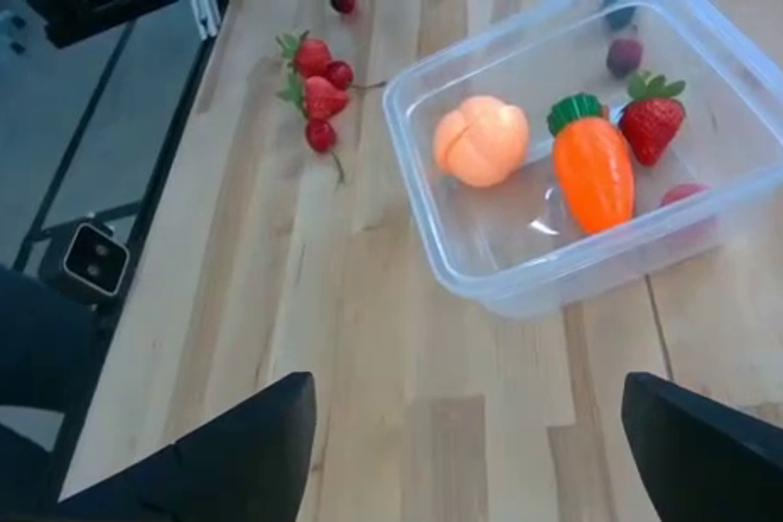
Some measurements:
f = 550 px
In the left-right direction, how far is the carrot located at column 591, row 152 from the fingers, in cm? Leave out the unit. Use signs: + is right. 7.1
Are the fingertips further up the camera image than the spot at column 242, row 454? yes
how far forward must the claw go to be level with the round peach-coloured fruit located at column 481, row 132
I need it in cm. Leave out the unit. 22.4
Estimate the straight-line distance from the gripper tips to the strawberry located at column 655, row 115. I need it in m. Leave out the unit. 0.242
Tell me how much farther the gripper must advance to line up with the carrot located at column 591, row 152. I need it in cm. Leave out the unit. 19.6
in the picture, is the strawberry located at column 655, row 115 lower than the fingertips no
